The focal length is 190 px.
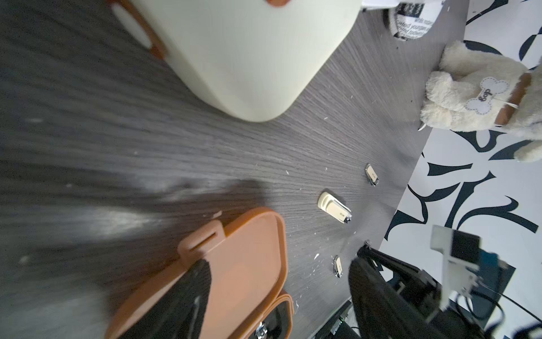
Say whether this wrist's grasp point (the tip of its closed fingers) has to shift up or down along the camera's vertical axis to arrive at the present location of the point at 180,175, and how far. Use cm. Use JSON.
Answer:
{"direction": "up", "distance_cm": 4.5}

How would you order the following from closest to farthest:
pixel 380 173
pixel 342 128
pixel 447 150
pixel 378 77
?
pixel 342 128 < pixel 378 77 < pixel 380 173 < pixel 447 150

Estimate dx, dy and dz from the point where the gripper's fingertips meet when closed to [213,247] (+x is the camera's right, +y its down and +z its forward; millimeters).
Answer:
(-33, -8, 6)

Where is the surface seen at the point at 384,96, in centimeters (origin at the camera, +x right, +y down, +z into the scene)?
(13.8, -8.0, 24.1)

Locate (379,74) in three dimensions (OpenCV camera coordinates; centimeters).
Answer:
(11.6, -9.2, 21.1)

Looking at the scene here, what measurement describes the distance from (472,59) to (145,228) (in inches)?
21.62

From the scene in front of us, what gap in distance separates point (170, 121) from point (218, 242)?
0.206 feet

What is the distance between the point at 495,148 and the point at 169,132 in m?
0.849

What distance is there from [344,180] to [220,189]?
0.175 meters

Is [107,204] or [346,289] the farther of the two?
[346,289]

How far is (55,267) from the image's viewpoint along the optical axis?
72mm

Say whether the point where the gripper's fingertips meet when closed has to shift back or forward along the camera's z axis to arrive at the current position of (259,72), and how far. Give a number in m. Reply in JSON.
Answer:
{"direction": "back", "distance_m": 0.023}

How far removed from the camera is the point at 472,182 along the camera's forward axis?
22.87 inches

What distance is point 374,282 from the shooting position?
0.076 m

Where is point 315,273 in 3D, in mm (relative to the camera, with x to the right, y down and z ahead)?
(59, 152, 281)

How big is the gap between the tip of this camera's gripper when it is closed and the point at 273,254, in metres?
0.058

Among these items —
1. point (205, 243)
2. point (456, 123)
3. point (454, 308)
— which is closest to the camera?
point (205, 243)

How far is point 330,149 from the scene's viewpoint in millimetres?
189

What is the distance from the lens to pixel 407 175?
1.846ft

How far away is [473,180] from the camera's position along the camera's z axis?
0.581 m

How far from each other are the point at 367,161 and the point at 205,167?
24.8 cm

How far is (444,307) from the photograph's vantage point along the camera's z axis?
0.729 ft

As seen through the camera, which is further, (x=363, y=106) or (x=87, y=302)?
(x=363, y=106)

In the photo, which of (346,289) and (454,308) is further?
(346,289)

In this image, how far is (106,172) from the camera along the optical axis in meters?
0.073

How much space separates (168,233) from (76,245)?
0.110 feet

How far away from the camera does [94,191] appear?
0.238 ft
